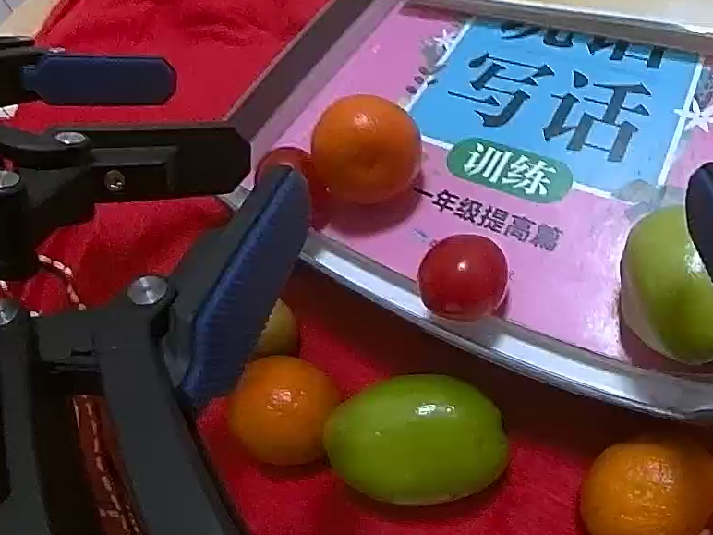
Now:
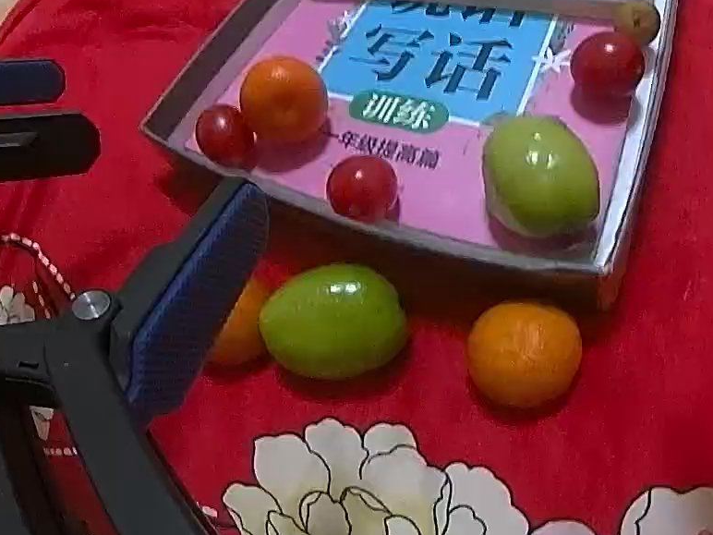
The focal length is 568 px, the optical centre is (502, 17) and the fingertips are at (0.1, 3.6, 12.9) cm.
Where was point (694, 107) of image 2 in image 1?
out of view
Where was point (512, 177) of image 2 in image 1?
[658, 286]
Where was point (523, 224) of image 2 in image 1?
[668, 344]
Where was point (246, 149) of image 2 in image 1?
[317, 204]
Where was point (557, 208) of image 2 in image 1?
out of view
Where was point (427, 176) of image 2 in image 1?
[543, 259]
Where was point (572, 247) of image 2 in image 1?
out of view
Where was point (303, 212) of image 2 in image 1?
[389, 309]
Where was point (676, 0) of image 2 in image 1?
out of view
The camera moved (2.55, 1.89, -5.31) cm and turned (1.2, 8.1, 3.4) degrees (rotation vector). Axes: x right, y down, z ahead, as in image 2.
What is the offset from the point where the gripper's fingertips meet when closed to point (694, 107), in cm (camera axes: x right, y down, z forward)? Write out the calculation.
Match in image 1: out of view, so can't triangulate
Estimated depth: about 23.8 cm
Right of the camera: about 8.4 cm
Down from the camera: about 4.0 cm
From the fingertips = (right, down, depth) - fingertips = (8.4, 4.0, 23.8) - (0.1, 3.6, 12.9) = (8.3, 0.4, 10.9) cm
If I closed now, would that point be between the fingertips? no
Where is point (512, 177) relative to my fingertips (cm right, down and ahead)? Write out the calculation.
Match in image 1: (658, 286)
Lens distortion: too large to triangulate
Estimated depth: about 19.0 cm
Right of the camera: about 0.3 cm
Down from the camera: about 5.5 cm
From the fingertips = (right, down, depth) - fingertips = (0.3, 5.5, 19.0) - (0.1, 3.6, 12.9) = (0.2, 1.9, 6.1) cm
If I closed now, would that point be between the fingertips? no
